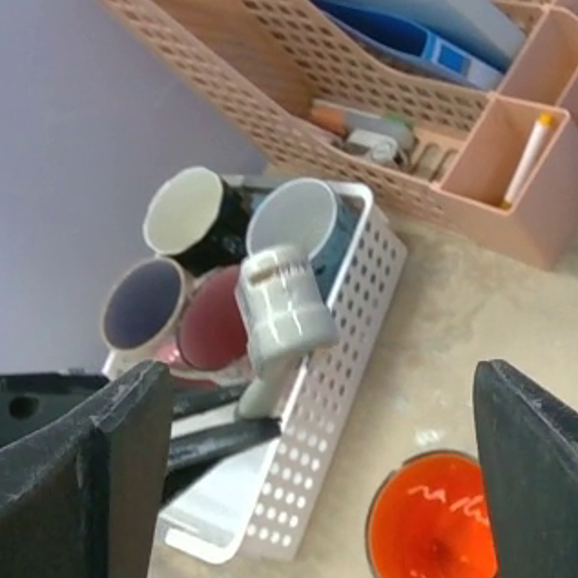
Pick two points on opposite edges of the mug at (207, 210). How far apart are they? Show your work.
True span ≈ 7.5 cm
Edges: (179, 262), (223, 182)
Span in the image = √((223 − 179)² + (262 − 182)²) = 91 px
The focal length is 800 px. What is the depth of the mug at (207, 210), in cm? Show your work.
Distance from the camera = focal length × true span ÷ span in the image = 800 × 7.5 ÷ 91 = 65.9 cm
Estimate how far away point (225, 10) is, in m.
0.673
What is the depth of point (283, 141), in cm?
68.8
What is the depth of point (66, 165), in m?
0.708
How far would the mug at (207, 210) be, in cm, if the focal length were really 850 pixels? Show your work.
Distance from the camera = focal length × true span ÷ span in the image = 850 × 7.5 ÷ 91 = 70.1 cm
